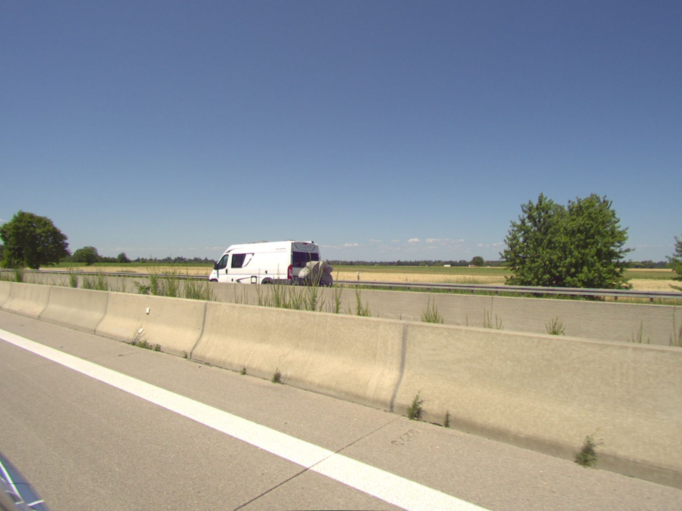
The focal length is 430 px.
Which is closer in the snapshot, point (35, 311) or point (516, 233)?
point (35, 311)

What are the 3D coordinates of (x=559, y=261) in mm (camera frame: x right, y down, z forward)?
(12244, 345, 23982)

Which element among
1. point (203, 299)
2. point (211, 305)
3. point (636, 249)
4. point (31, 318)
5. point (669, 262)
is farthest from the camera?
point (636, 249)

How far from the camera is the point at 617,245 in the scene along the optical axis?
23.4 m

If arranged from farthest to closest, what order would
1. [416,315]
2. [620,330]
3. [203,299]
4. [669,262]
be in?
[669,262], [203,299], [416,315], [620,330]

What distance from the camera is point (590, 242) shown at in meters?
23.4

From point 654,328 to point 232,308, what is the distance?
7.58m

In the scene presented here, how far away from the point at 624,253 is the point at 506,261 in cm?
626

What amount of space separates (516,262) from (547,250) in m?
1.94

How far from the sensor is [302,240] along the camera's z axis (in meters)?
17.9

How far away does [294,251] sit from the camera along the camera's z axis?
17.6 m

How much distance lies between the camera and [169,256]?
9.80 m

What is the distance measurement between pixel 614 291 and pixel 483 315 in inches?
663

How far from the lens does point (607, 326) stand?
5.05m

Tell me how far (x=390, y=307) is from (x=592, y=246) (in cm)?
2197

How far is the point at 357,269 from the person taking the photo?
1614 cm

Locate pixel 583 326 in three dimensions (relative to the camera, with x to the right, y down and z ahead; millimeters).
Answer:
(2935, 838, 5175)

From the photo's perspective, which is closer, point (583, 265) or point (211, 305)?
point (211, 305)

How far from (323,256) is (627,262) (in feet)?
58.2

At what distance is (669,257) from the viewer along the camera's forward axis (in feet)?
71.9

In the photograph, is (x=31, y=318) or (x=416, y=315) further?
(x=31, y=318)

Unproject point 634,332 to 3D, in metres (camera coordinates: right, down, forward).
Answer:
(3.32, 0.85, 4.84)

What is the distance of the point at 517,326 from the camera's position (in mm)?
5672
